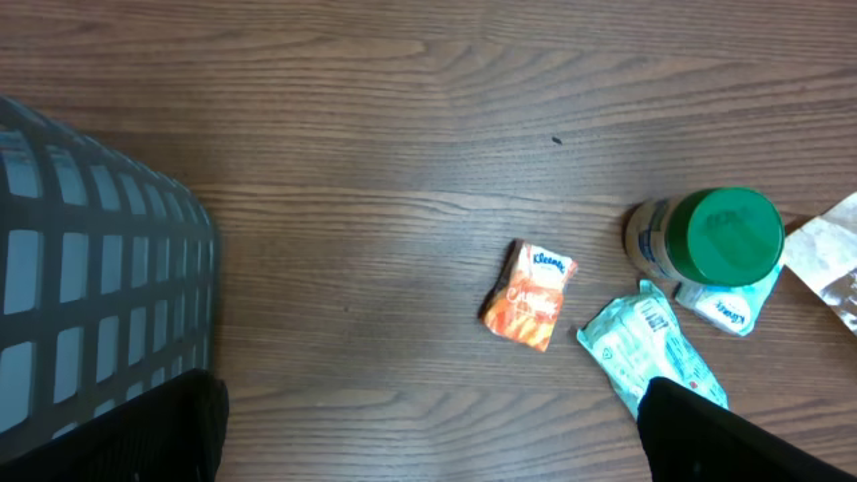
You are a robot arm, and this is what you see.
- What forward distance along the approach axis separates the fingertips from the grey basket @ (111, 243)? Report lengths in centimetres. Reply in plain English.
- The approach depth from the fingertips to the grey basket is about 10.2 cm.
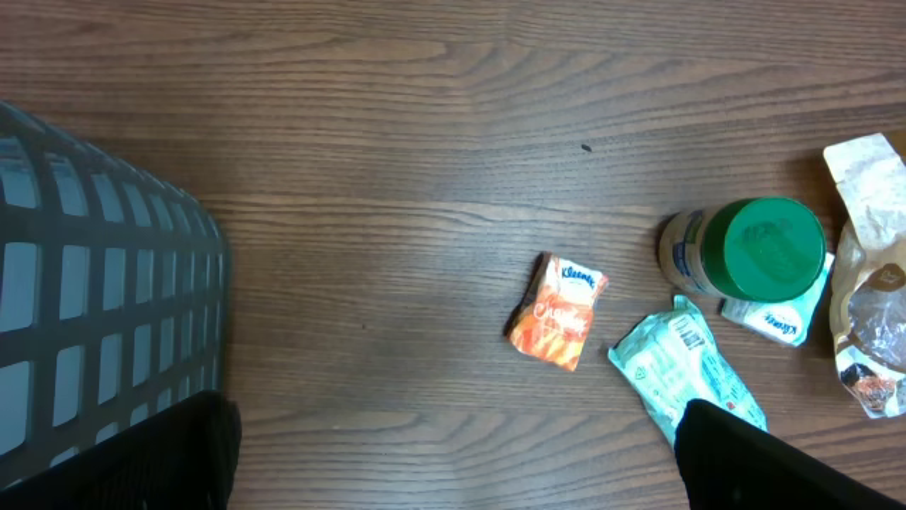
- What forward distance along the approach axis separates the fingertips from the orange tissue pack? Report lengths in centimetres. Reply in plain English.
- The approach depth from the fingertips to the orange tissue pack is about 20.2 cm.
